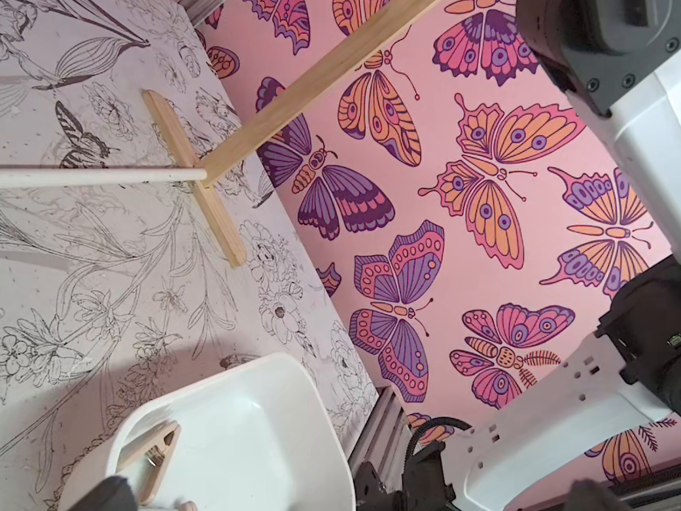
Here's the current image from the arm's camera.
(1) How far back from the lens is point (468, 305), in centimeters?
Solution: about 71.9cm
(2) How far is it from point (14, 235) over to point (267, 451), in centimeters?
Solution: about 27.6cm
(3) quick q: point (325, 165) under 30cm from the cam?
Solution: no
